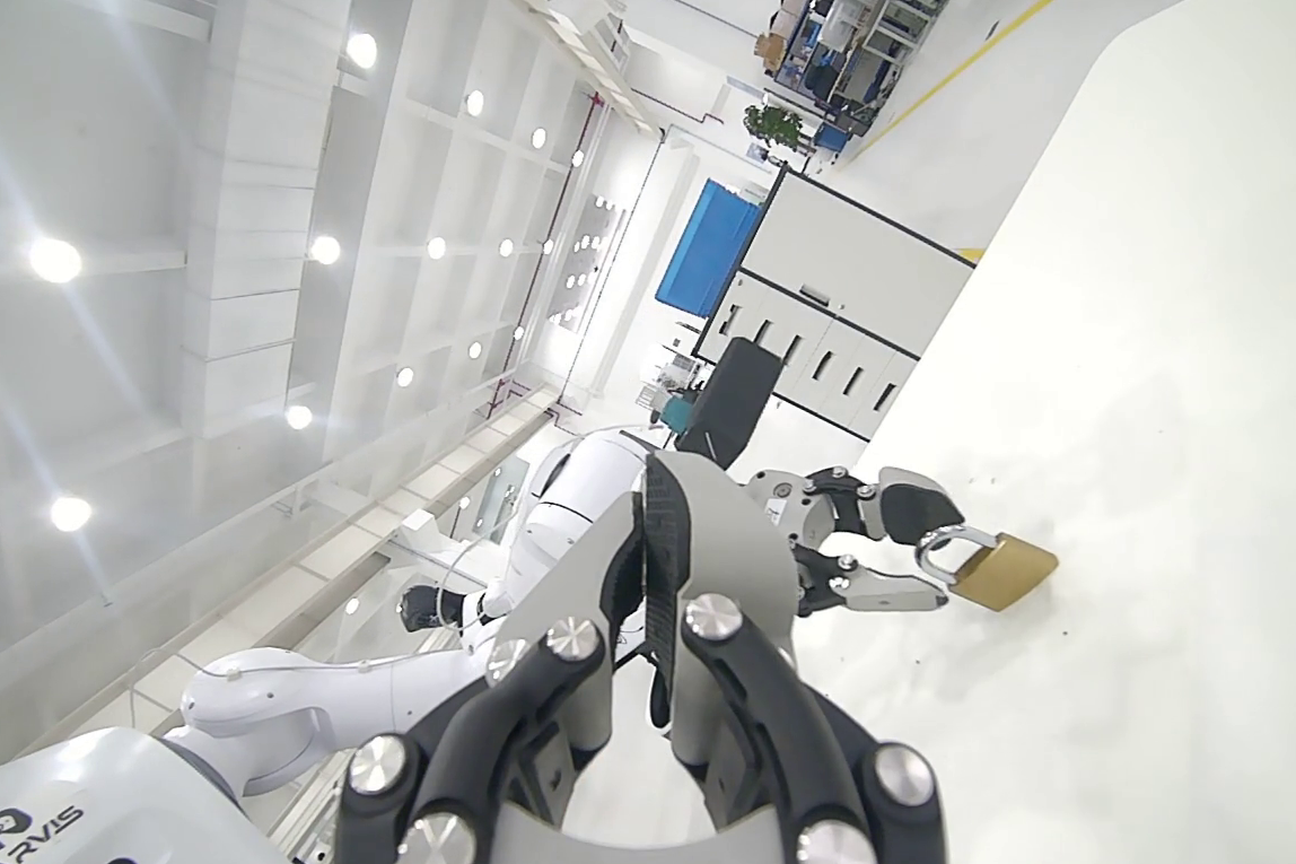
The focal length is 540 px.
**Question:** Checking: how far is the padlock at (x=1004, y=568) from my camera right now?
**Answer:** The camera is 283 millimeters from the padlock at (x=1004, y=568).

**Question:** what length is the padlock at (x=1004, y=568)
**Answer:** around 63 millimeters

